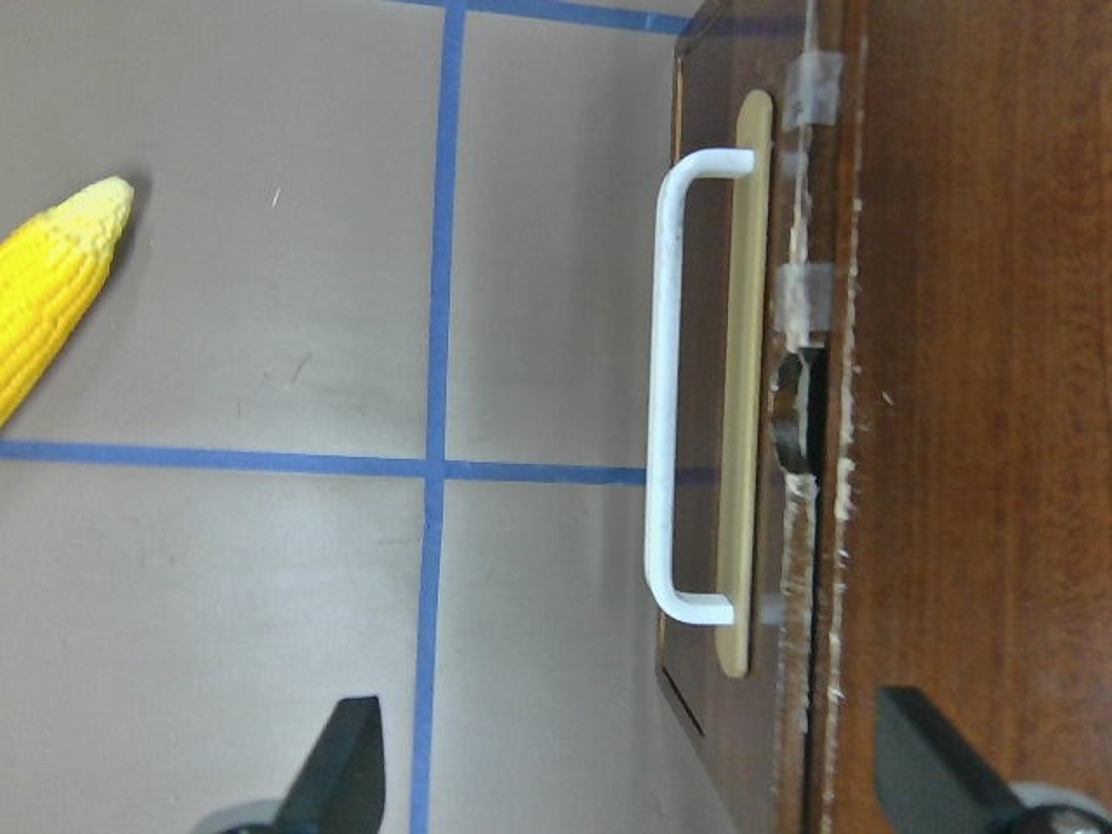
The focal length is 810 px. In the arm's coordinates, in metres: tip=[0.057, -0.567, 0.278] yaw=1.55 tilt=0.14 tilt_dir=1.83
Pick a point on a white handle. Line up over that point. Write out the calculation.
White handle: pixel (720, 164)
Spot straight below the gripper: (518, 489)
Gap right in the picture ≈ 0.059 m
Gap up in the picture ≈ 0.134 m
Picture right, in the arm's axes = (cos(yaw), sin(yaw)) = (cos(1.55), sin(1.55)) = (0.021, 1.000)
Picture up, in the arm's axes = (-sin(yaw), cos(yaw)) = (-1.000, 0.021)
Move = gap right × picture right + gap up × picture up = 0.059 × (0.021, 1.000) + 0.134 × (-1.000, 0.021) = (-0.133, 0.062) m
New position = tip + move = (0.057, -0.567) + (-0.133, 0.062) = (-0.076, -0.505) m
Distance to move = √((-0.133)² + 0.062²) = 0.147 m
Lined up before moving (within 0.02 m)? 0.147 ≥ 0.02, so no
